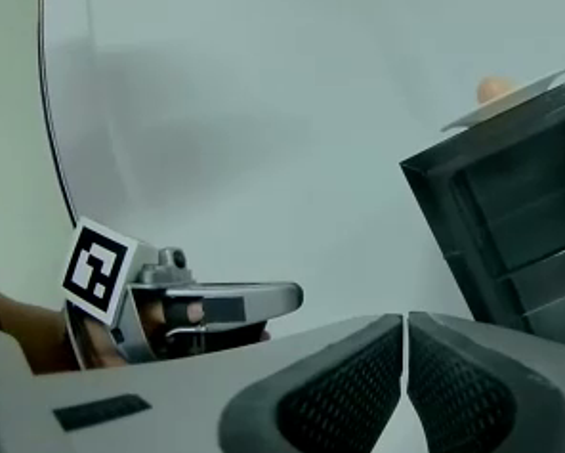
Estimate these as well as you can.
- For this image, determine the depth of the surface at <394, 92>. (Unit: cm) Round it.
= 93
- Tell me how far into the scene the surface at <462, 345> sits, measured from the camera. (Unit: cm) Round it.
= 8
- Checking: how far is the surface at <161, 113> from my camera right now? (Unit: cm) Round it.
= 58
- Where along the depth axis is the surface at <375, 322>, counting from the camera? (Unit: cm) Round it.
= 10
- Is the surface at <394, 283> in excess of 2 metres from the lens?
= No
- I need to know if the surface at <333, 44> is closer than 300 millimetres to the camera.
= No
